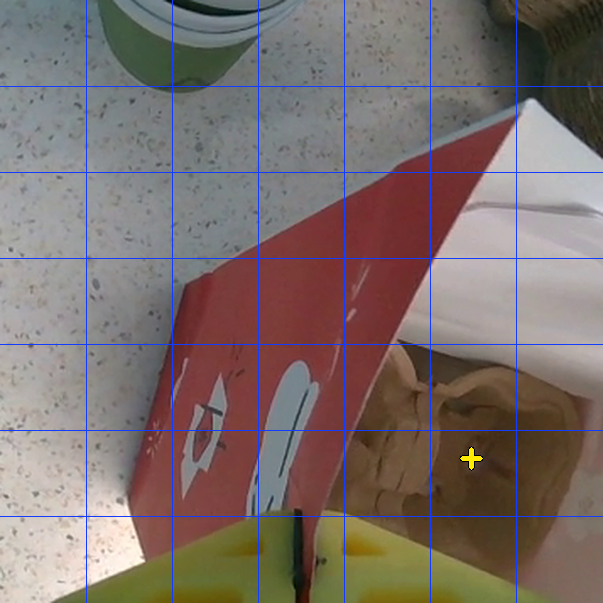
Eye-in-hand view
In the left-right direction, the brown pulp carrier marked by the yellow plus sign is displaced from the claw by 8.1 cm to the right.
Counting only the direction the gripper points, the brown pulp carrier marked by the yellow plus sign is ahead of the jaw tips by 18.2 cm.
